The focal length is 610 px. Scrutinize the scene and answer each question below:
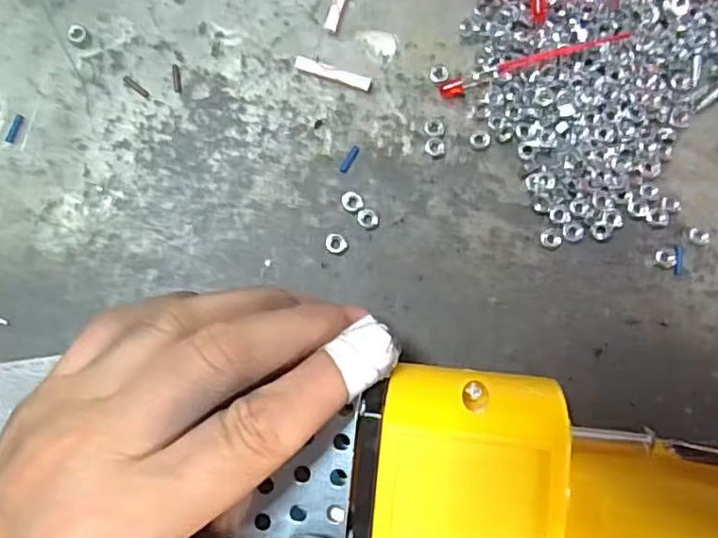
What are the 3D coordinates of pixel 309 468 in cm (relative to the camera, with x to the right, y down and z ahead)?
(-1.4, 5.8, 17.7)

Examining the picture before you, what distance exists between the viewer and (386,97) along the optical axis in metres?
0.22

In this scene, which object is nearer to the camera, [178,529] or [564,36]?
[178,529]

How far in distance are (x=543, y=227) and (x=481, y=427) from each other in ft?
0.28

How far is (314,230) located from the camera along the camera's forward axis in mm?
212

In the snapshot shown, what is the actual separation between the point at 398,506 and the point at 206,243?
109 millimetres

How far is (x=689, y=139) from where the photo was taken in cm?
21.9

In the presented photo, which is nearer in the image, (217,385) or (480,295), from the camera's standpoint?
(217,385)

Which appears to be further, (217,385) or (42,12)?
(42,12)

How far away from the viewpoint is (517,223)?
0.21 meters

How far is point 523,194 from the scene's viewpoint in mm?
213

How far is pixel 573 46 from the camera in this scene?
210 millimetres

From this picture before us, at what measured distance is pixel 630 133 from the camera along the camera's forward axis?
0.697 feet

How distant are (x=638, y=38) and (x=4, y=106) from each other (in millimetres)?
225

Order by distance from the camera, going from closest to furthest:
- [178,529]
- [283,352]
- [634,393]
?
[178,529] < [283,352] < [634,393]

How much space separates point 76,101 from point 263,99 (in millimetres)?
66

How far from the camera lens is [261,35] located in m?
0.22

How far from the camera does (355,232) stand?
211mm

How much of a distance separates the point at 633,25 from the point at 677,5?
0.064ft

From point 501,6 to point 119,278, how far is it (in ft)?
0.54

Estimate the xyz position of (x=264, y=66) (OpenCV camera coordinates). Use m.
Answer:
(-0.034, -0.073, 0.217)

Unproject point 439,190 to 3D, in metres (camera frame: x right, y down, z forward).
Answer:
(0.029, -0.028, 0.214)

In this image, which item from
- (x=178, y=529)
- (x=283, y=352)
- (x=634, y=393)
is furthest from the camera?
(x=634, y=393)
